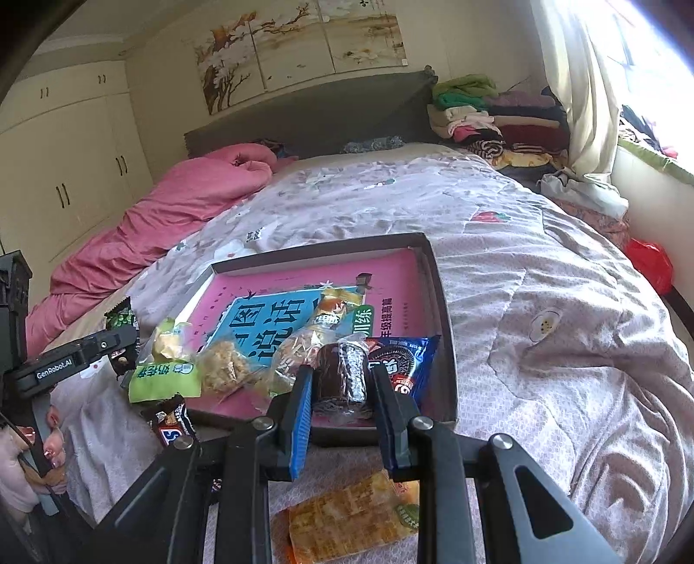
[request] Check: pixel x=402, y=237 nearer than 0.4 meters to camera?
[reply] Yes
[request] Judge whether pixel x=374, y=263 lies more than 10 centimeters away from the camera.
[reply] Yes
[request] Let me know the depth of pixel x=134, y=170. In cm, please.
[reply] 184.5 centimeters
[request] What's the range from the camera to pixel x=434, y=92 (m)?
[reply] 1.291 meters
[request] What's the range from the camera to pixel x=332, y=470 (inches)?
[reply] 5.5 inches
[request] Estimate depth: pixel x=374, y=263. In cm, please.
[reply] 30.4 centimeters
